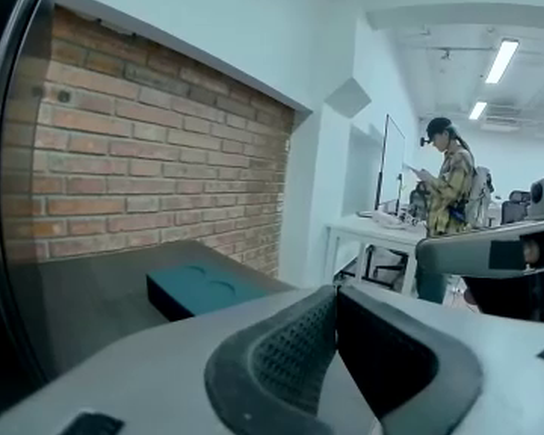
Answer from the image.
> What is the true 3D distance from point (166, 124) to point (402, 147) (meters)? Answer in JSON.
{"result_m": 2.79}
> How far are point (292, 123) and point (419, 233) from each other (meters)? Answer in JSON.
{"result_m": 1.06}
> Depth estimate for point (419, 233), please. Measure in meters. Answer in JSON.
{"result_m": 1.24}
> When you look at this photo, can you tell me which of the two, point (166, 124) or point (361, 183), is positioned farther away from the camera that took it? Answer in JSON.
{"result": "point (361, 183)"}
